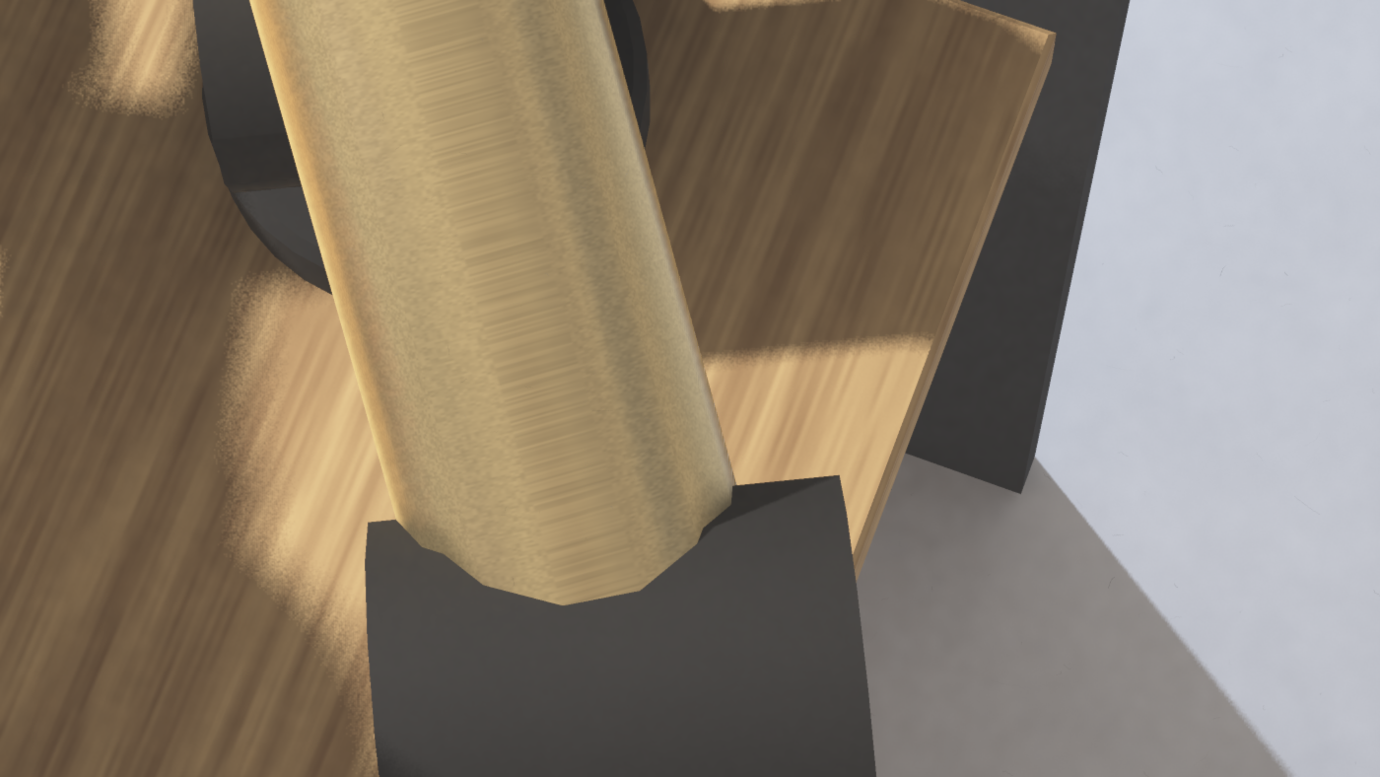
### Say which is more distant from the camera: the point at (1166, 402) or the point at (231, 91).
The point at (1166, 402) is deeper.

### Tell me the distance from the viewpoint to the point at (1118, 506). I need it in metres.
Approximately 2.00 meters.

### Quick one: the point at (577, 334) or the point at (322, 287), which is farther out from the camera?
The point at (322, 287), it's more distant.

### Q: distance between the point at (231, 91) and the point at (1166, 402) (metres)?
Just about 0.94 meters.

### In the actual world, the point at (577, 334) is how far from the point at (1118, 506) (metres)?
About 1.09 meters apart.

